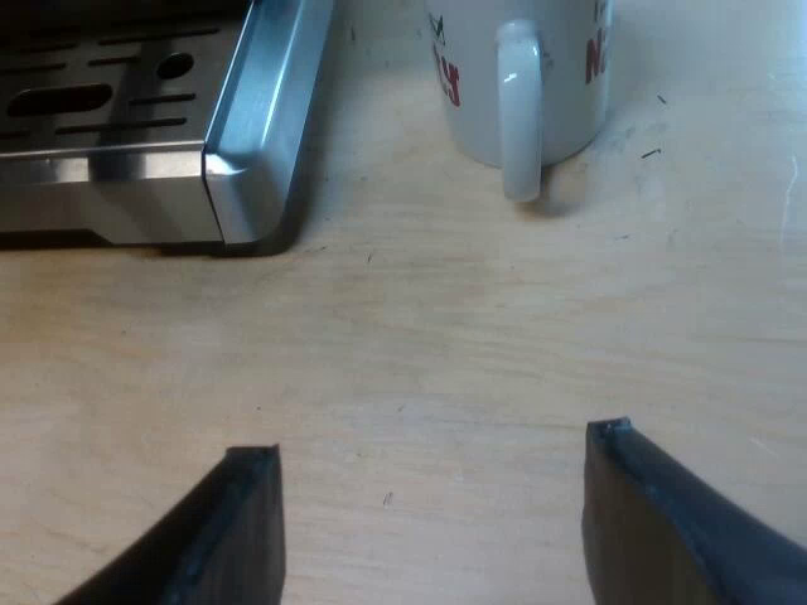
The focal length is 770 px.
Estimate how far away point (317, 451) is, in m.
0.304
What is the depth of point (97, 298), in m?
0.371
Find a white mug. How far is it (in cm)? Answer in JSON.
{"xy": [523, 82], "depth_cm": 29.1}
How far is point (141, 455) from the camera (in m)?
0.317
